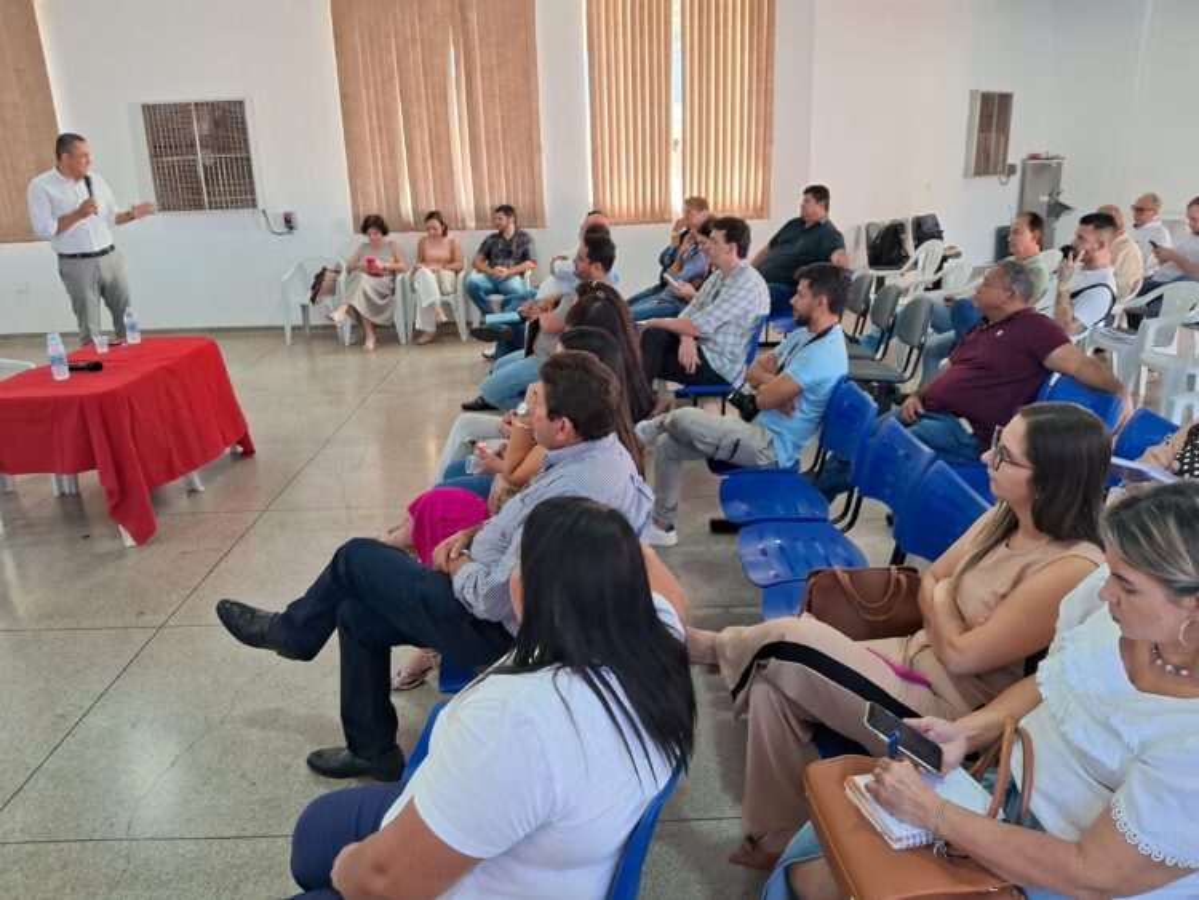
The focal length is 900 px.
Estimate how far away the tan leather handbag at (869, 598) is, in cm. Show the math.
Edge pixels: (802, 605), (919, 602)
Real size: about 30.8 cm
Size in the image = sqrt((919 - 802)^2 + (605 - 602)^2) = 117 px
Depth = focal length * real size / size in the image = 900 * 30.8 / 117 = 236.9 cm
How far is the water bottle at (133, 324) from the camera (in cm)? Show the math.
Edge pixels: (128, 307), (134, 344)
Real size: about 21.5 cm
Size in the image = sqrt((134 - 128)^2 + (344 - 307)^2) = 37 px
Depth = focal length * real size / size in the image = 900 * 21.5 / 37 = 523.0 cm
